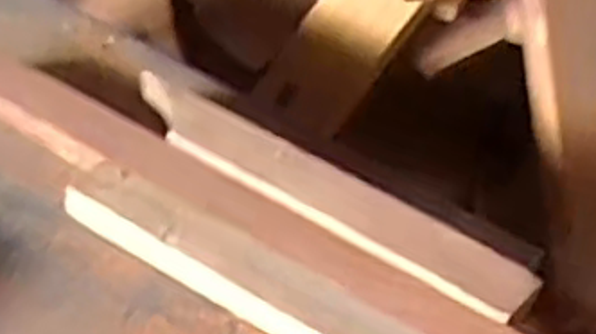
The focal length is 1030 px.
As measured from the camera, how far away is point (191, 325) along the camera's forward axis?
75.7 cm

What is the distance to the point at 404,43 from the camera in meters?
1.23

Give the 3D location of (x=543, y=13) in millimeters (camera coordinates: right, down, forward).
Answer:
(258, -161, 1084)

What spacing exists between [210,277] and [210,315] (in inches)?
1.12

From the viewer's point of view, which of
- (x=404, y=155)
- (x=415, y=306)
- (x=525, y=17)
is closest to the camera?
(x=415, y=306)

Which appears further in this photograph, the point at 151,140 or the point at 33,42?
the point at 33,42

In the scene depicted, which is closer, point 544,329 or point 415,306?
point 415,306

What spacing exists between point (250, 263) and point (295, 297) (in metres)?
0.05

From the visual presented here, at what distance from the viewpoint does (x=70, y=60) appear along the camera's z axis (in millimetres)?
975

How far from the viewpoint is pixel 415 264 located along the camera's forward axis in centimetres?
77.1

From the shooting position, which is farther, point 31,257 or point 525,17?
point 525,17

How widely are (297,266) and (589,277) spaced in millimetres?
386

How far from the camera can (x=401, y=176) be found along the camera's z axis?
135.0cm

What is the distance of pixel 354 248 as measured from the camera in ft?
2.57

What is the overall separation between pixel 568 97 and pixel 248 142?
0.41 meters

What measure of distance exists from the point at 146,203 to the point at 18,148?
15.7 centimetres

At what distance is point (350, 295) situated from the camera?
0.76 meters

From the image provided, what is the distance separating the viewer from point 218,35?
137.3 cm

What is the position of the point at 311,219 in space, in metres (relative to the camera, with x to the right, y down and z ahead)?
(0.011, 0.041, 0.805)

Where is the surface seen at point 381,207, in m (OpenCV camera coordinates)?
(0.065, 0.031, 0.799)

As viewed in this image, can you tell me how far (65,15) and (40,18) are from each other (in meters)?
0.03

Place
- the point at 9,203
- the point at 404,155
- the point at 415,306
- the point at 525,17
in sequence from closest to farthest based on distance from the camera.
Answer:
the point at 415,306 < the point at 9,203 < the point at 525,17 < the point at 404,155

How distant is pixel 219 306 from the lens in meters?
0.78
